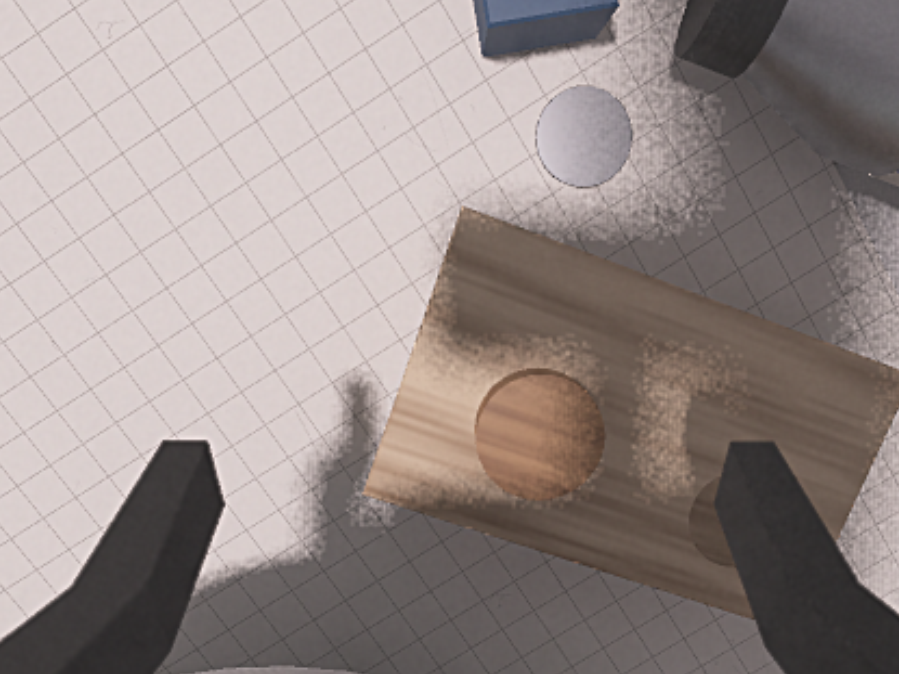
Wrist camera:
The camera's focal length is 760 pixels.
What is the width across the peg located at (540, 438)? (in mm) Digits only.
27
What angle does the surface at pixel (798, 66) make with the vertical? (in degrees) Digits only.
37
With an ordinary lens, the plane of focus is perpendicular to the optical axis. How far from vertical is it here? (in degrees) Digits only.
83
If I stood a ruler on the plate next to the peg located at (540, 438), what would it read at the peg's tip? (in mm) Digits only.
8
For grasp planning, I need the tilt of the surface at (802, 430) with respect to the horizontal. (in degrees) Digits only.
0
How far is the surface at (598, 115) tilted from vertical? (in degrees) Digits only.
90
